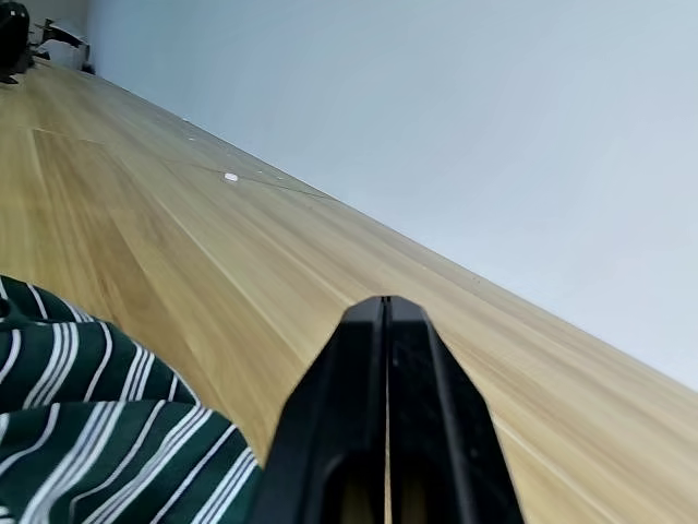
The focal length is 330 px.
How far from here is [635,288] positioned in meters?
0.546

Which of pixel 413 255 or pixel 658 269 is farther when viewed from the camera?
pixel 413 255

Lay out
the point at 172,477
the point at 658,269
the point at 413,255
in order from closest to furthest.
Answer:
the point at 172,477
the point at 658,269
the point at 413,255

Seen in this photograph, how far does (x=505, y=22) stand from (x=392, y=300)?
80.3 centimetres

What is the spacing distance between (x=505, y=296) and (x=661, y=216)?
0.271 m

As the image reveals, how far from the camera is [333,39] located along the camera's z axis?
829mm

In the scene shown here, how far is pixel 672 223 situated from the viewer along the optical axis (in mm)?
507

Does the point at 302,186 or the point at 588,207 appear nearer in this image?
the point at 588,207

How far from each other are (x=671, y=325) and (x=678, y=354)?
0.047 m

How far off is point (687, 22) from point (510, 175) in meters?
0.333

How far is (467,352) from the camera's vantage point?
386 mm

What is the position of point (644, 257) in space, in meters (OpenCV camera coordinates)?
(0.460, -0.037, 0.532)

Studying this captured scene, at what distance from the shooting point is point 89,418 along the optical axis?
15.1cm

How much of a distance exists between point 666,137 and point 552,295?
11.83 inches

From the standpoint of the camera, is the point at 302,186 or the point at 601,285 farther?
the point at 302,186

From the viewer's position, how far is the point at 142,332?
243 millimetres

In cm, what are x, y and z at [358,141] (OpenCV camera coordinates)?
(0.0, -34.9, 83.2)

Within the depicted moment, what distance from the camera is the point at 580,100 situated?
58.6 centimetres

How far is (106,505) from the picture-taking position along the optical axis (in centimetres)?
13.5

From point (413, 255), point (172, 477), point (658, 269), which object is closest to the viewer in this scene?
point (172, 477)

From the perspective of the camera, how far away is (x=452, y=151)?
72.7cm

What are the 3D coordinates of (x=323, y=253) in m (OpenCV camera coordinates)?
(-0.055, -0.042, 0.519)

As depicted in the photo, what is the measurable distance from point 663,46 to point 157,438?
0.811 meters
